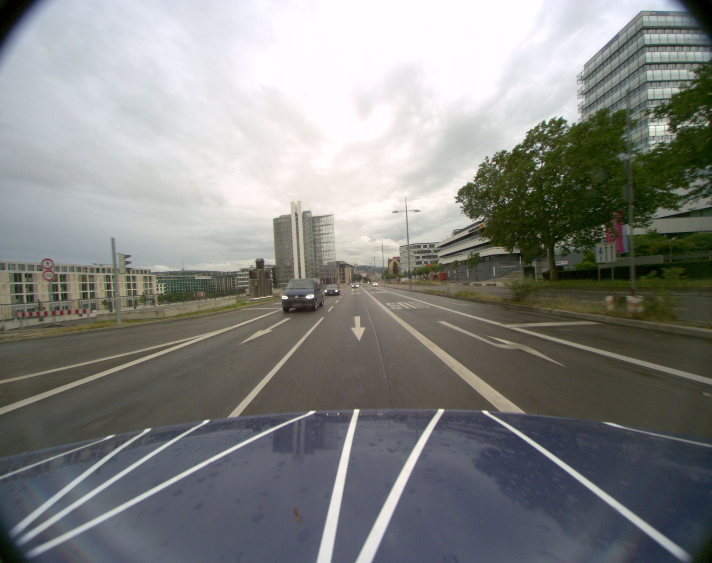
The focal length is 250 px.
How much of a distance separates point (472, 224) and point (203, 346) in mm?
32346

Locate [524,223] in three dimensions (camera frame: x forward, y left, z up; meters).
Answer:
(25.74, -17.17, 6.29)

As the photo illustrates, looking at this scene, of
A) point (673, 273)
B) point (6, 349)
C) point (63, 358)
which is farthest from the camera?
point (673, 273)

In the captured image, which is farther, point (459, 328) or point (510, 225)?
point (510, 225)

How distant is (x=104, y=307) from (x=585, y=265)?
55.1 m

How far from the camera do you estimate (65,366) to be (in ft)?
19.1

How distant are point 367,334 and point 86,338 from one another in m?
10.6

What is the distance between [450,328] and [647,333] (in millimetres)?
5112

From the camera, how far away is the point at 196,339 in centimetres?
829

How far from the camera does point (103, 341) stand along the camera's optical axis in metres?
8.73

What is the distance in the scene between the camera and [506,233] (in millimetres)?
28455

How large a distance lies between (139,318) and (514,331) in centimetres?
1685

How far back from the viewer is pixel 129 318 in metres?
12.6

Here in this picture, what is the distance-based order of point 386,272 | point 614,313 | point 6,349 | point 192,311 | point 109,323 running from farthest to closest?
point 386,272 > point 192,311 > point 109,323 > point 6,349 > point 614,313

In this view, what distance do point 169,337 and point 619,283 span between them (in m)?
37.6

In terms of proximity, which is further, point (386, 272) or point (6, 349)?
point (386, 272)

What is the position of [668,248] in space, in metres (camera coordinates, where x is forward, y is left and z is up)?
(28.04, -34.90, 4.02)

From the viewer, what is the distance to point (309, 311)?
15062 millimetres

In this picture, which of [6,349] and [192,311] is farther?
[192,311]

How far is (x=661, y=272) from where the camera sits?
22.0m

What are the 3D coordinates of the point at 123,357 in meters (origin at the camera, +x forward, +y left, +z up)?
(6.33, 5.93, -1.85)

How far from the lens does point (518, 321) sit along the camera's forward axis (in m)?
12.0

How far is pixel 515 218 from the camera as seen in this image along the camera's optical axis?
25580mm
